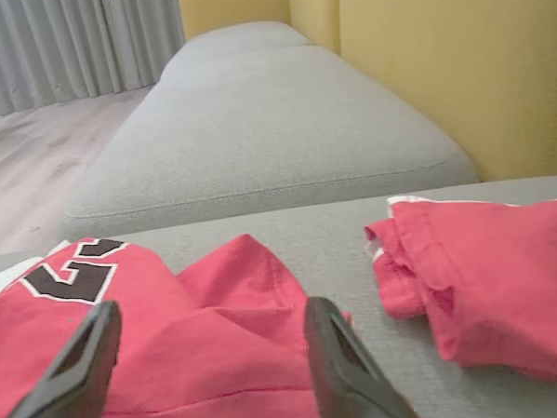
Query: Let me know the depth of point (298,169).
Result: 59.1 centimeters
Query: Would you say point (362,265) sits under 10 centimeters away from the camera? (yes/no)
Result: no
Query: Of point (309,276) and point (22,3), which is a longer way from the camera?
Result: point (22,3)
Query: Estimate the camera's range to point (2,267).
Result: 38.9 centimeters
